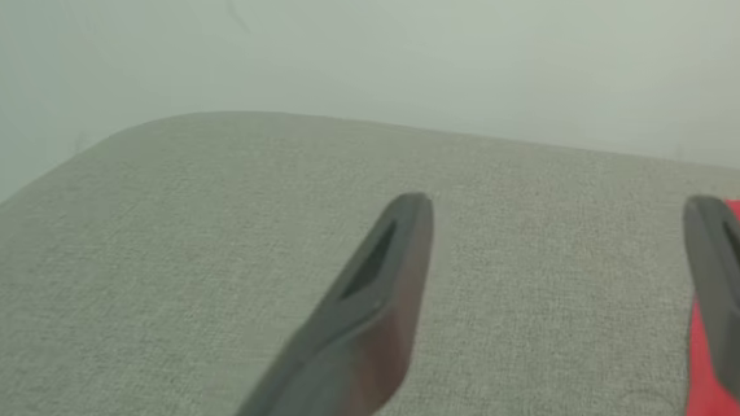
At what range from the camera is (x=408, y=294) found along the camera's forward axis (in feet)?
0.306

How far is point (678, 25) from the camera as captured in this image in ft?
1.797

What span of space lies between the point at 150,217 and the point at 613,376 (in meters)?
0.271

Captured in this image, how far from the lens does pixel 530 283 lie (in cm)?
30.2

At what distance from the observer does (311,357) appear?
0.267 feet

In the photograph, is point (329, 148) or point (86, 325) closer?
point (86, 325)

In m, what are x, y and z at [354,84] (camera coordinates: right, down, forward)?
(-0.013, -0.129, 0.676)

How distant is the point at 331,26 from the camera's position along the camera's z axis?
2.143ft

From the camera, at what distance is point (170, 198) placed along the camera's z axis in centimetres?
41.0

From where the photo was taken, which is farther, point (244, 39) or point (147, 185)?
point (244, 39)

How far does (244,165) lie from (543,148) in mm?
205

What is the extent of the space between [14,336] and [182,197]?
12.1cm

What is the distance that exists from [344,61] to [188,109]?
188 millimetres

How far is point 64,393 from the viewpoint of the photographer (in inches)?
11.03

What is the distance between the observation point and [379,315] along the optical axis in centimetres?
8.6

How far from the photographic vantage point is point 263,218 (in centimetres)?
38.1

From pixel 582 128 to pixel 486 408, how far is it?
448mm

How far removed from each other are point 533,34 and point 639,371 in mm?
425

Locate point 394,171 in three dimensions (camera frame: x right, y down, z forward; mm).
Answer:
(17, -24, 420)

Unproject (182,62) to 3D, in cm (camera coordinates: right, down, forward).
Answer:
(-19.0, -15.3, 72.0)

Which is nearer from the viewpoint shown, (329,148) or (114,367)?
(114,367)

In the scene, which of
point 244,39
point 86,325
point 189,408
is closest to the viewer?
point 189,408

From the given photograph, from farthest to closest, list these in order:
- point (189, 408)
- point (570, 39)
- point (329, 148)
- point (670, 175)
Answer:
point (570, 39) → point (329, 148) → point (670, 175) → point (189, 408)
